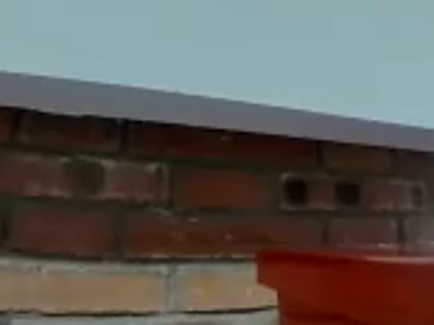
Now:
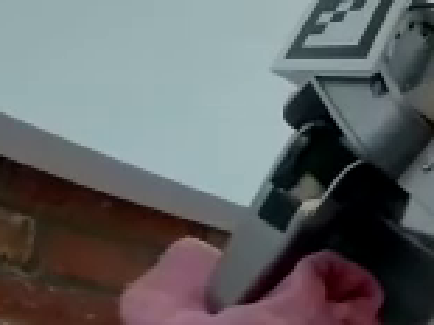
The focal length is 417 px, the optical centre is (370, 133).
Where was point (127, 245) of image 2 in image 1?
[253, 169]
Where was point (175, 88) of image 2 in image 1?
[256, 21]
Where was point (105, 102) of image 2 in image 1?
[195, 50]
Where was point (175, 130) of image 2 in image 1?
[264, 59]
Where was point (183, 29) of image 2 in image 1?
out of view
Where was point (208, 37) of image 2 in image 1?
out of view
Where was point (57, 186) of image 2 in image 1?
[180, 132]
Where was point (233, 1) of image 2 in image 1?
out of view
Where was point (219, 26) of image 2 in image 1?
out of view
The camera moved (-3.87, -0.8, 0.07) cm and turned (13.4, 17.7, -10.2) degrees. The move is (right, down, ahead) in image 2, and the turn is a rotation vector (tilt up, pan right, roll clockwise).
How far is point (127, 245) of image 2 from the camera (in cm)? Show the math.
Match in image 1: (253, 169)
Lens distortion: too large to triangulate
Depth by eye ≈ 41.6 cm
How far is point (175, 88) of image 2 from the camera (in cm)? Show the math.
Match in image 1: (256, 21)
Lens distortion: too large to triangulate
Depth by eye ≈ 37.2 cm
